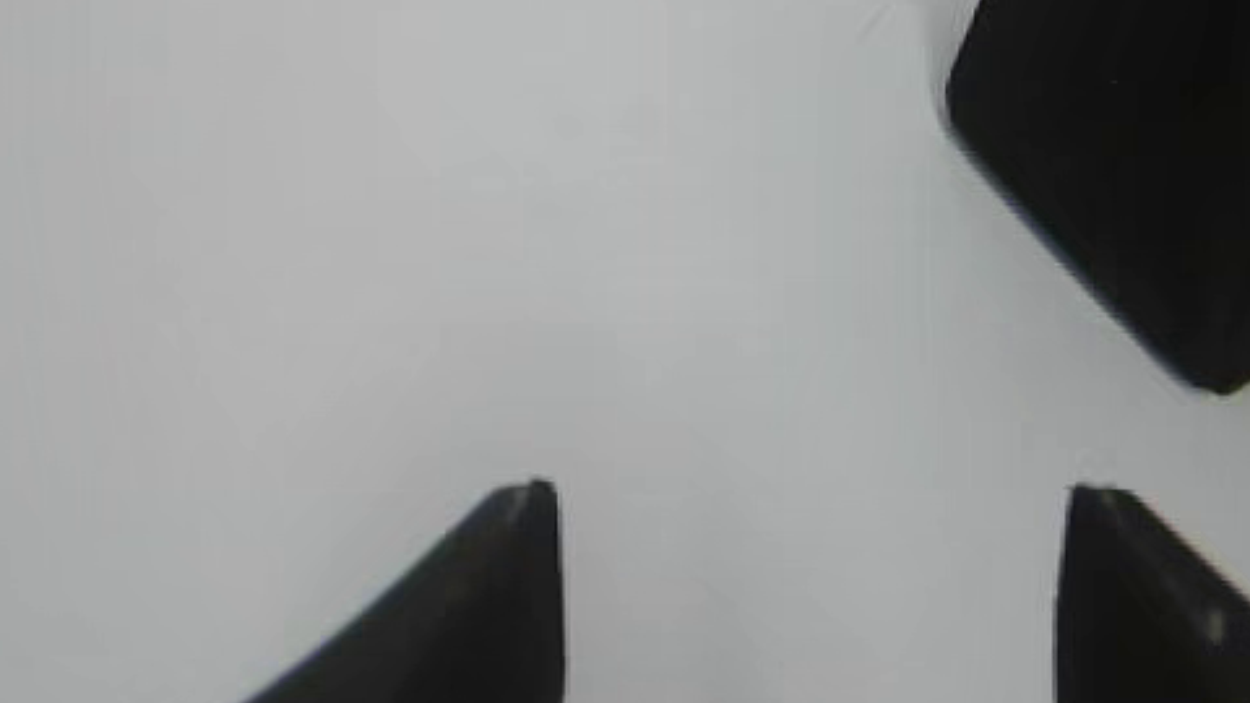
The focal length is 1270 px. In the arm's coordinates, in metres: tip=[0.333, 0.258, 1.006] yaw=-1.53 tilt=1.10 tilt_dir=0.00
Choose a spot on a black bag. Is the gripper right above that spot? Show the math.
Black bag: pixel (1204, 79)
Going straight down, the gripper lands: below the image
Gap right in the image ~ 0.118 m
Gap up in the image ~ 0.213 m
Image right, in the arm's axes = (cos(yaw), sin(yaw)) = (cos(-1.53), sin(-1.53)) = (0.041, -0.999)
Image up, in the arm's axes = (-sin(yaw), cos(yaw)) = (0.999, 0.041)
Move = gap right * image right + gap up * image up = 0.118 * (0.041, -0.999) + 0.213 * (0.999, 0.041) = (0.218, -0.109) m
Goal = tip + move = (0.333, 0.258) + (0.218, -0.109) = (0.551, 0.149) m
Length of the move = sqrt(0.218**2 + (-0.109)**2) = 0.244 m
Lined up (within 0.02 m)? 0.244 >= 0.02, so no
